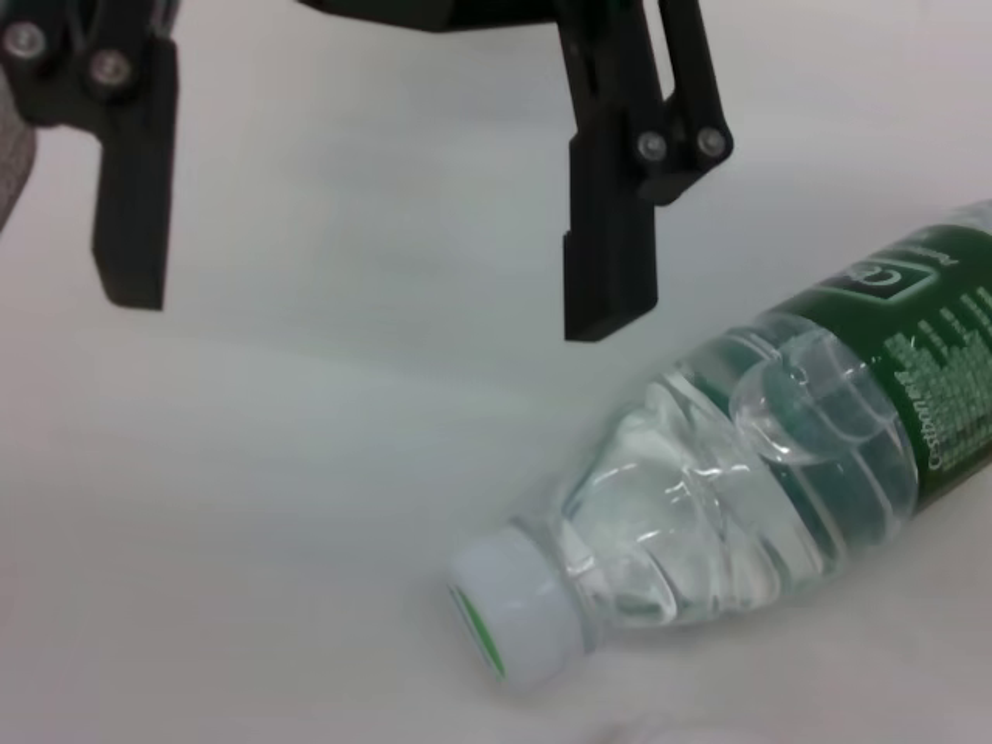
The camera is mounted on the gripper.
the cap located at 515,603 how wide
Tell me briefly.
Side to side, the width of the cap located at 515,603 is about 0.9in.

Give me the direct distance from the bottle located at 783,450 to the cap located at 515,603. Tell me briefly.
The Euclidean distance from the bottle located at 783,450 to the cap located at 515,603 measures 2.6in.

